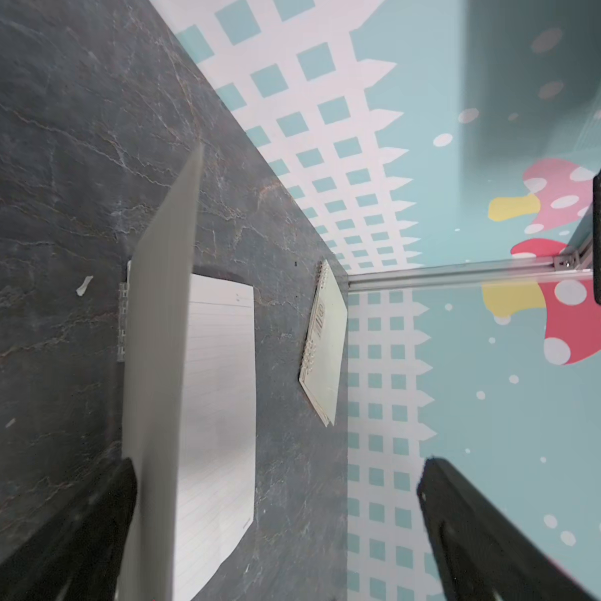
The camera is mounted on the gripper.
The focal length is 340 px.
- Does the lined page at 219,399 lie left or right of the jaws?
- Left.
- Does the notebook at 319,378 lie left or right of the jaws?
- Right.
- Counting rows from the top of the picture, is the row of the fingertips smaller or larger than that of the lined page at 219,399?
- Larger.
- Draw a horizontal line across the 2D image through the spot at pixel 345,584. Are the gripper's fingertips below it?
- No.
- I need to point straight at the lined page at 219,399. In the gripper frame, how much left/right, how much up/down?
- 46 mm left, 122 mm down.
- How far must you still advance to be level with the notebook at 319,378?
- 329 mm.
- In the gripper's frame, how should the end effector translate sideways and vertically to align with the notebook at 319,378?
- 71 mm right, 245 mm down.
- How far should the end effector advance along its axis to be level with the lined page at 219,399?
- 159 mm.
